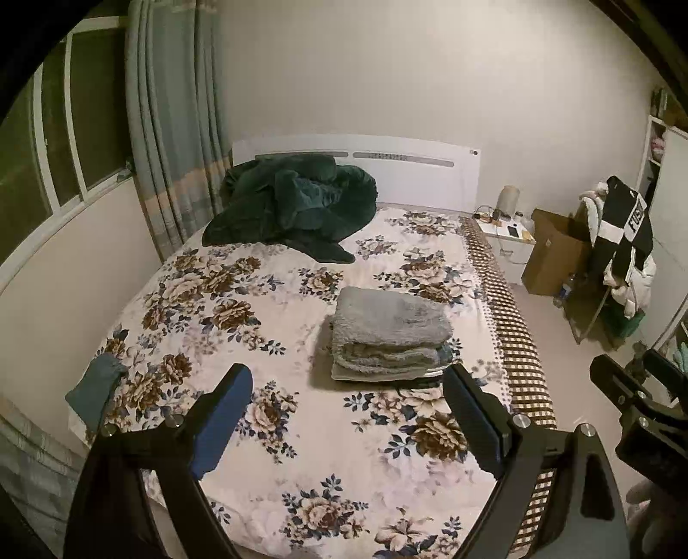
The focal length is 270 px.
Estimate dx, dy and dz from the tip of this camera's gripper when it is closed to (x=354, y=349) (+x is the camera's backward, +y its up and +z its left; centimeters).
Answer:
(-47.2, -10.2, -2.2)

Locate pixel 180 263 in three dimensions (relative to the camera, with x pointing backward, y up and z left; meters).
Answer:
(-1.128, 0.133, 0.823)

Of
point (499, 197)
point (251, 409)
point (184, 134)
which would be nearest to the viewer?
point (251, 409)

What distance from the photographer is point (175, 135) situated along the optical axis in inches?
44.03

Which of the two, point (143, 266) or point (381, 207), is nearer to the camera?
point (143, 266)

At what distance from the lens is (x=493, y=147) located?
1.42 meters

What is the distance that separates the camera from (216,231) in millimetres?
1264

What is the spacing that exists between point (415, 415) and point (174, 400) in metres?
0.70

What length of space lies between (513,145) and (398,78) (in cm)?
91.4

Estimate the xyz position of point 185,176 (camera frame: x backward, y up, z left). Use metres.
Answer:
(-1.331, 0.717, 1.013)

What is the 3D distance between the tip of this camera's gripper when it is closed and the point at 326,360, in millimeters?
665

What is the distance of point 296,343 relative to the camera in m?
0.82

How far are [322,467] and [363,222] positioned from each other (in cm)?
125.2

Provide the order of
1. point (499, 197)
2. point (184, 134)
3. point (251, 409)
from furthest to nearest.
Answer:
point (499, 197), point (184, 134), point (251, 409)

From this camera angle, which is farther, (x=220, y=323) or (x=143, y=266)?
(x=143, y=266)

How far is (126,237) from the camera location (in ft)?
3.37

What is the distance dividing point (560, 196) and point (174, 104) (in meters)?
2.82

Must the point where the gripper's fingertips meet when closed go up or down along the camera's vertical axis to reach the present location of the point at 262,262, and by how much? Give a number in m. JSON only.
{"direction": "up", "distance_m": 0.159}

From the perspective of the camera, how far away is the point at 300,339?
829 millimetres

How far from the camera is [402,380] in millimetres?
726

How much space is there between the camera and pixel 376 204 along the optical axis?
1.74 meters

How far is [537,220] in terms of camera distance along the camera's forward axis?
160.5cm

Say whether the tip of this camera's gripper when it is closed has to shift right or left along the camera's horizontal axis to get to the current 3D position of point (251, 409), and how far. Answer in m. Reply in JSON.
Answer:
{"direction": "left", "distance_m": 0.257}

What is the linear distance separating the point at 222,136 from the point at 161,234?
0.89 m

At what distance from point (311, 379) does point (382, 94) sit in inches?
65.84

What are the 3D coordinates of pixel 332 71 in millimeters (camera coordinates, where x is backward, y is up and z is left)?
(-1271, 1421, 85)

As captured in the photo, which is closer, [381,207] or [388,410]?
[388,410]
